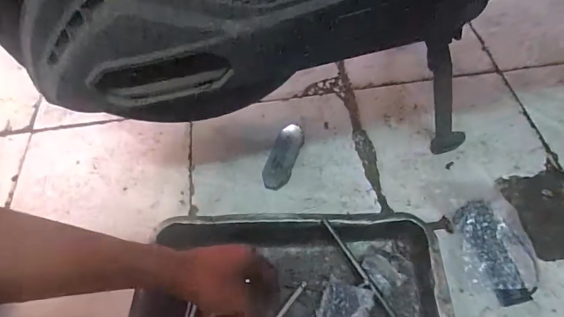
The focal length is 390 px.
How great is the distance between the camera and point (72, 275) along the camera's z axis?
34.7cm

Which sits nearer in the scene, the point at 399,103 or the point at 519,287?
the point at 519,287

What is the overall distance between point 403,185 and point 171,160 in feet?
1.287

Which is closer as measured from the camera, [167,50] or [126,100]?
[167,50]

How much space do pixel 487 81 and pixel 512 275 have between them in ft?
1.293

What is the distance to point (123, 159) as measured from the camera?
0.680m

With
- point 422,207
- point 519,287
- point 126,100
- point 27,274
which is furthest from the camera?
point 422,207

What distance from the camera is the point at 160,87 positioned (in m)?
0.385

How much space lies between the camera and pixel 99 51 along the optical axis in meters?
0.349

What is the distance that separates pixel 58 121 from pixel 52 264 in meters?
0.488

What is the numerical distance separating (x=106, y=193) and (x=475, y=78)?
0.703 meters

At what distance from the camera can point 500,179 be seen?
62.1cm

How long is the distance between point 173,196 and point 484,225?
465 millimetres

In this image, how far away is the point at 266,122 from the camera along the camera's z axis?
714mm

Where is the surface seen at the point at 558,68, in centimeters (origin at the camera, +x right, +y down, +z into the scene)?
(53.5, -17.4, 74.9)

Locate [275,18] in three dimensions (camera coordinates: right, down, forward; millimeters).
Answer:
(-6, -127, 351)

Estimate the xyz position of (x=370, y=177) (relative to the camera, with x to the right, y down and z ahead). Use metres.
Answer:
(0.146, 0.032, 0.638)

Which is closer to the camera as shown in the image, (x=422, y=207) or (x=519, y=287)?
(x=519, y=287)

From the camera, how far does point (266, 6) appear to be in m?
0.347

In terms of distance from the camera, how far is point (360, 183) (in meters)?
0.632

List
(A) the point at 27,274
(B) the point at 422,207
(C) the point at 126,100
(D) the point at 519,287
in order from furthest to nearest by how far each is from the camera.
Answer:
1. (B) the point at 422,207
2. (D) the point at 519,287
3. (C) the point at 126,100
4. (A) the point at 27,274

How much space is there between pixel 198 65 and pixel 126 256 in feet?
0.645

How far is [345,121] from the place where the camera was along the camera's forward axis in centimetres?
70.8
